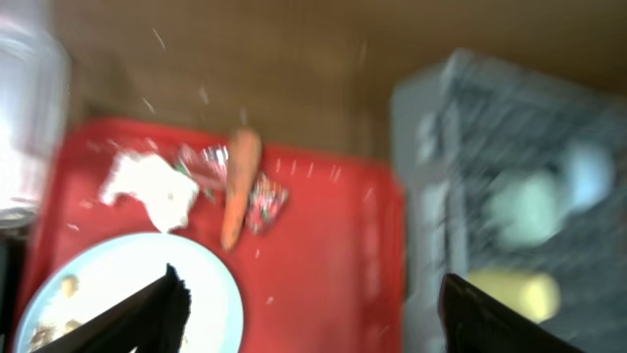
Is it untrue that the orange carrot at (245, 143) is not left of the white tissue at (144, 177)?
Answer: no
Would pushing the orange carrot at (245, 143) toward the gripper mean moving it rightward in the camera's view?
Answer: yes
If the robot turns its camera a little to the left, does the white tissue at (144, 177) move toward the middle of the view?
Answer: yes
